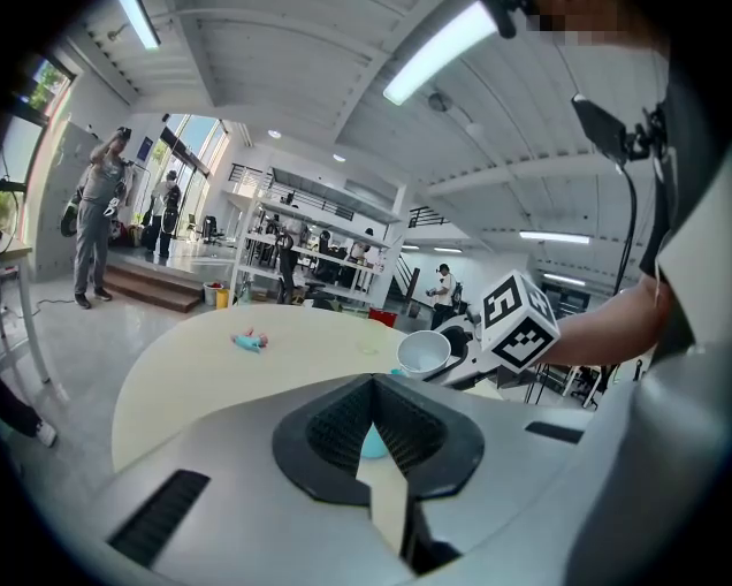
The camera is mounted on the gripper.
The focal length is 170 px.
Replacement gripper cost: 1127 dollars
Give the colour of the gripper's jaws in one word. Black
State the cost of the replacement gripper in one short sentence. The replacement gripper costs 1127 dollars.
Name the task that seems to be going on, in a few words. Picking up small tabletop objects
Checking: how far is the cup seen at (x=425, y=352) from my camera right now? 26 cm
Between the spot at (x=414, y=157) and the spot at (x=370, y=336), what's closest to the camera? the spot at (x=370, y=336)
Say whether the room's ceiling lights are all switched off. No, they are on.
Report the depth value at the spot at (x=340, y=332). 67 cm
